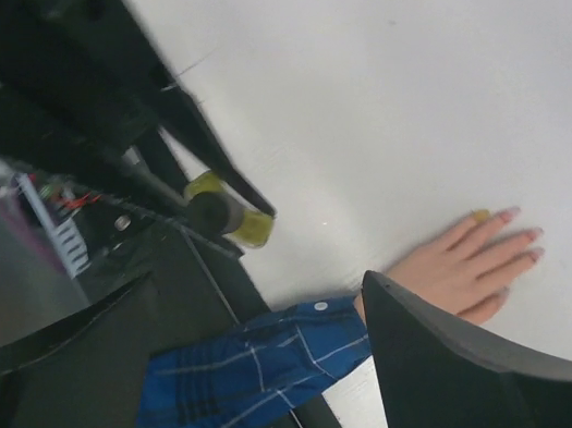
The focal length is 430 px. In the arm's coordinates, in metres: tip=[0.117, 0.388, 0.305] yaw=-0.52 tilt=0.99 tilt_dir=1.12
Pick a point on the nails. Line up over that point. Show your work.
Nails: pixel (537, 231)
Going straight down, the gripper lands at: (293, 276)
Offset right in the image: about 0.238 m
Offset up in the image: about 0.043 m
Image right, in the arm's axes = (cos(yaw), sin(yaw)) = (cos(-0.52), sin(-0.52)) = (0.868, -0.497)
Image up, in the arm's axes = (-sin(yaw), cos(yaw)) = (0.497, 0.868)
Move = offset right * image right + offset up * image up = 0.238 * (0.868, -0.497) + 0.043 * (0.497, 0.868) = (0.228, -0.081) m
Target = tip + move = (0.117, 0.388) + (0.228, -0.081) = (0.345, 0.307) m
Length of the move = sqrt(0.228^2 + (-0.081)^2) = 0.242 m
Already lined up (within 0.02 m)? 0.242 >= 0.02, so no
